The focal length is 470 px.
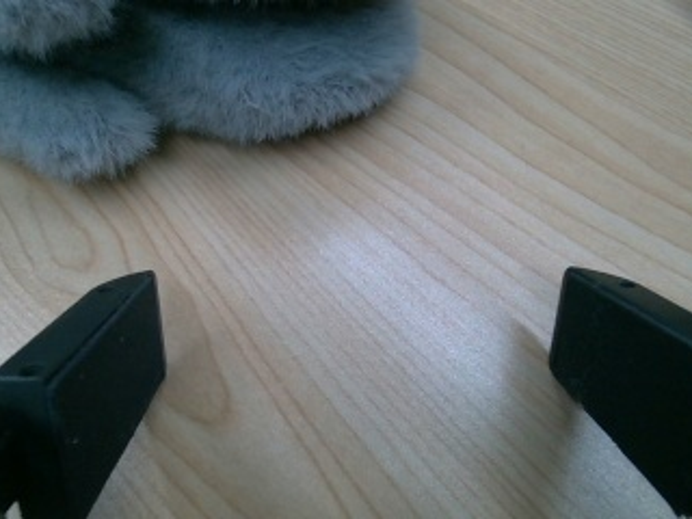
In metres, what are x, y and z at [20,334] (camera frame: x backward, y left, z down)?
(-0.100, 0.073, 0.017)

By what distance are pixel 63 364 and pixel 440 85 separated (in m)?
0.13

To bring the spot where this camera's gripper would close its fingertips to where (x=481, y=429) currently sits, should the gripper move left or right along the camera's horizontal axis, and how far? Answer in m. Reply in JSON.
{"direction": "right", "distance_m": 0.026}

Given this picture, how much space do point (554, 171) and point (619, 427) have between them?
7.5 cm

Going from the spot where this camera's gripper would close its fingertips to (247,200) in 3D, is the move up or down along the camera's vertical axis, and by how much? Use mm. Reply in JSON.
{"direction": "up", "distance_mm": 22}

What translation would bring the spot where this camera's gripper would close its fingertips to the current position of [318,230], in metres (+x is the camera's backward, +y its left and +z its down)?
(-0.005, 0.008, -0.014)

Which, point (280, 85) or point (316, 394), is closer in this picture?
point (316, 394)

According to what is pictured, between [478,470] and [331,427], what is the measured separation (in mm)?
30

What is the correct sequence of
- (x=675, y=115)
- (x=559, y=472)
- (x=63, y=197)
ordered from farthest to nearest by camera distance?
(x=675, y=115) > (x=63, y=197) > (x=559, y=472)

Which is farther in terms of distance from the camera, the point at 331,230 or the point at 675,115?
the point at 675,115

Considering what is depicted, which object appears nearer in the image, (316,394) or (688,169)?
(316,394)

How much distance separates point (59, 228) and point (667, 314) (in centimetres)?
12.6

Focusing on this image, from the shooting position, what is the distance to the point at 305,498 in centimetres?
8.9

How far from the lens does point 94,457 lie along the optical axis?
6.1 cm

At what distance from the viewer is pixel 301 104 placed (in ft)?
0.40

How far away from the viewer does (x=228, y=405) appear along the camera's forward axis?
0.10 m

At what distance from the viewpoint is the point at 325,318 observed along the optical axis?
0.11m

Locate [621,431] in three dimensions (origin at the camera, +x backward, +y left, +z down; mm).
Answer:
(-75, -42, 26)

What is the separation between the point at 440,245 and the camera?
0.12 metres

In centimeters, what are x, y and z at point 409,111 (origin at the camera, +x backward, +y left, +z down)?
(-13.8, -1.8, -4.3)

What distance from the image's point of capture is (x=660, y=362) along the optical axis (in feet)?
0.22

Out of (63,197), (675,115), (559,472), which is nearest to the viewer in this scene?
(559,472)

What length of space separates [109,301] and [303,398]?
45 mm

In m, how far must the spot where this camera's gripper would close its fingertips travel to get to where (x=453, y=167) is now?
0.04

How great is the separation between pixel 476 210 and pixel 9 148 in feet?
0.39

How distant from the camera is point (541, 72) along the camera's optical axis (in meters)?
0.15

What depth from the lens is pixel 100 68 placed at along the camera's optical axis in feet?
0.38
